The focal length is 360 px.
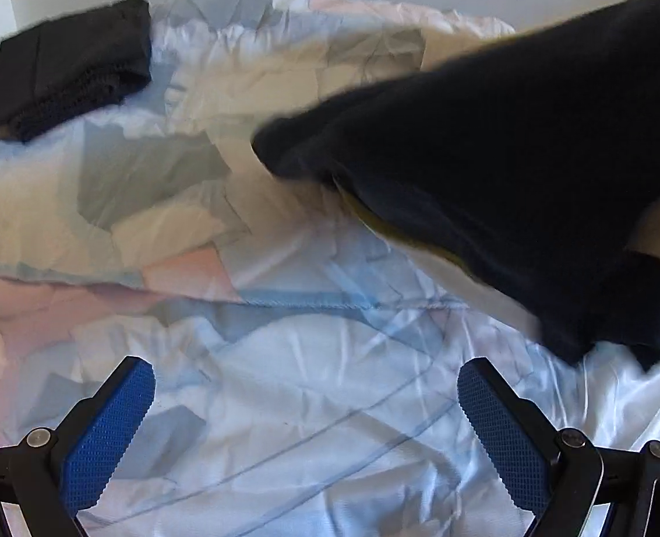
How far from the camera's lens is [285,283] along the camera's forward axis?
240mm

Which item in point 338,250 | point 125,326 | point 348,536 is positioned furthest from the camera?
point 338,250

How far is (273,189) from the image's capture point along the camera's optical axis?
0.925 ft

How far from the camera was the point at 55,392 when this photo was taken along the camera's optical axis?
0.543ft

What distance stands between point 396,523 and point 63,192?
35.6 cm

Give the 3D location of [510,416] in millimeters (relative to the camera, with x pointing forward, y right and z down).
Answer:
(78, 46, 38)

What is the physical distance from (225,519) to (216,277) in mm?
154

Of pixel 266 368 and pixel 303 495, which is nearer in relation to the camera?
pixel 303 495

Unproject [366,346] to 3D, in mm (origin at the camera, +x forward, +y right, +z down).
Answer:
(224, 23, 49)

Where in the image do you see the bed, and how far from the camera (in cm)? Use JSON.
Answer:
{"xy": [369, 487], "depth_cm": 17.7}

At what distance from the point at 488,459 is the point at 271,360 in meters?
0.155

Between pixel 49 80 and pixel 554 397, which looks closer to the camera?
pixel 554 397

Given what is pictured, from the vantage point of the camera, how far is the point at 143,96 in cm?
34.0

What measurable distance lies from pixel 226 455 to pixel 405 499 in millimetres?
105

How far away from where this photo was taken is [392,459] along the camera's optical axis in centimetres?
18.7

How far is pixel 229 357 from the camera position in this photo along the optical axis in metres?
0.205

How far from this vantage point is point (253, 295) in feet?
0.755

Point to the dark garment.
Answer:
(543, 137)

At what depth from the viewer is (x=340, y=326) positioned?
22.9 centimetres
